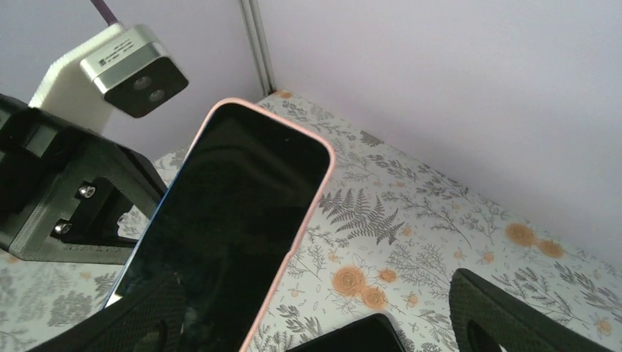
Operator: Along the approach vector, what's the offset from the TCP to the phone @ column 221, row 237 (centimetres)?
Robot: 6.1 cm
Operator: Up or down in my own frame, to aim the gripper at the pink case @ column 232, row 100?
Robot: up
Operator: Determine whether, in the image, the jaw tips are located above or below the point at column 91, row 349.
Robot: above
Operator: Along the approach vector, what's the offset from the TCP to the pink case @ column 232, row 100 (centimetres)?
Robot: 10.2 cm
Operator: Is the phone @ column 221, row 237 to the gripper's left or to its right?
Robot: left
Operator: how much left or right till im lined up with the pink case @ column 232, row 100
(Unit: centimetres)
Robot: left 4.9 cm
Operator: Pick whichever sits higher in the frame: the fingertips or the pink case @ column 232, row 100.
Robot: the pink case @ column 232, row 100
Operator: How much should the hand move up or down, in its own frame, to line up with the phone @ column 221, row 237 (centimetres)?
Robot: down 2.6 cm
